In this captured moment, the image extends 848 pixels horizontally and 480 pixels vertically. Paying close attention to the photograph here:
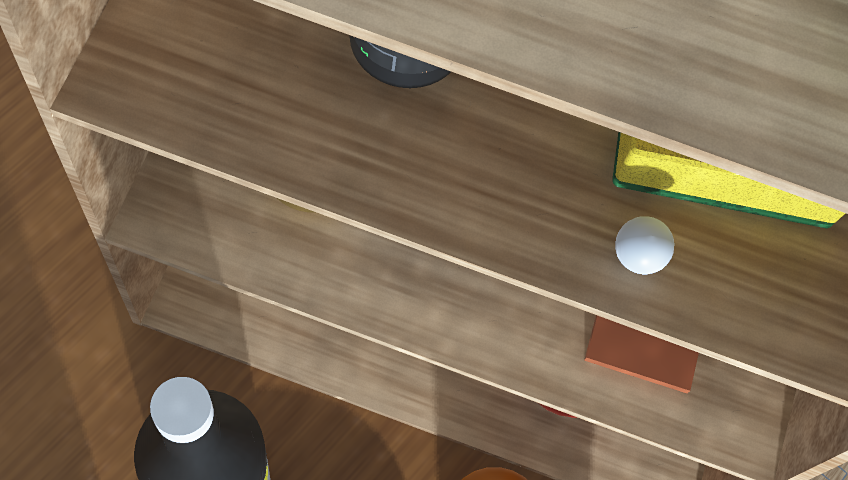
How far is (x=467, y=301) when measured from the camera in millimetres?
762

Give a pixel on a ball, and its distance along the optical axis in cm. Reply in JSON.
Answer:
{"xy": [644, 245], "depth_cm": 56.6}

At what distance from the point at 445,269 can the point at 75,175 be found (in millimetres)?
237

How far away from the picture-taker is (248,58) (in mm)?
614

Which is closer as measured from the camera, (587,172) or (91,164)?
(587,172)

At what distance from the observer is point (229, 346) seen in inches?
36.09

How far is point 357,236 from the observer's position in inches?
30.36

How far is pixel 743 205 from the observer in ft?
1.97

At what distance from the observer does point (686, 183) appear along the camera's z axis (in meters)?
0.59

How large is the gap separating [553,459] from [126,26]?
1.550 feet

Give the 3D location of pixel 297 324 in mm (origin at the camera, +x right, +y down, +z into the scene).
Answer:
(-97, 65, 928)

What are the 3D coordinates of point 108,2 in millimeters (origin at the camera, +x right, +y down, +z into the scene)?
(-162, -122, 618)

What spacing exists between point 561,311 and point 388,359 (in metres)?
0.20

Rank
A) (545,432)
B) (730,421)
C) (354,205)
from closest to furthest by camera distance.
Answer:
(354,205) → (730,421) → (545,432)

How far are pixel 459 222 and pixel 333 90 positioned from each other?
0.10 metres

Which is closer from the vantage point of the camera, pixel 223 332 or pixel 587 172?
pixel 587 172

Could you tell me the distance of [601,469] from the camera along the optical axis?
90.8 cm

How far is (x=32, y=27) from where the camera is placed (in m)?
0.54
